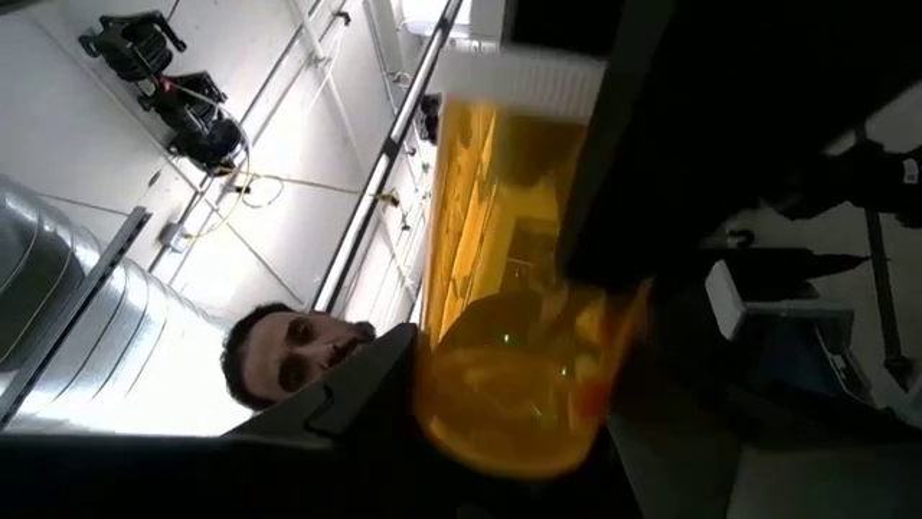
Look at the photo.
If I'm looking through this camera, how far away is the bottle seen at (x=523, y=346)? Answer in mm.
around 80 millimeters
